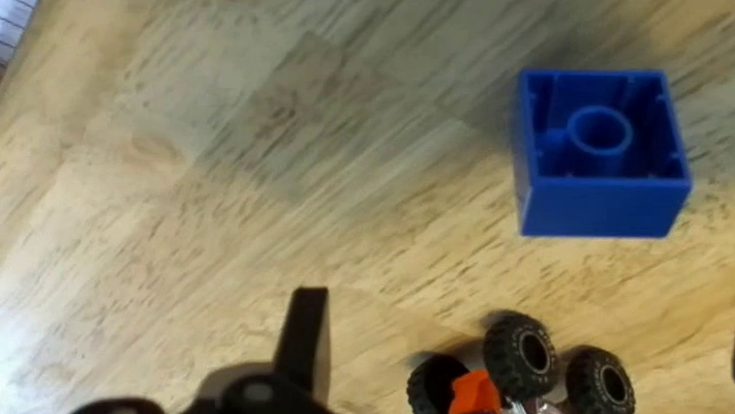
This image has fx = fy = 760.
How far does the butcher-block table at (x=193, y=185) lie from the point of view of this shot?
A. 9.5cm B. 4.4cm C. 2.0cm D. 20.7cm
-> D
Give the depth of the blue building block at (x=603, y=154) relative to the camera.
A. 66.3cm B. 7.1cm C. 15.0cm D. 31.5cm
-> C
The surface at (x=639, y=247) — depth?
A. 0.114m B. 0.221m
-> B
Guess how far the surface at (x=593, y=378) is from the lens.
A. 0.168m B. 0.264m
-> B
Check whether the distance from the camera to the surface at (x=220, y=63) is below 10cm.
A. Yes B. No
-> B
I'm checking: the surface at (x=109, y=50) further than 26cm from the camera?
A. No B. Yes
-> A
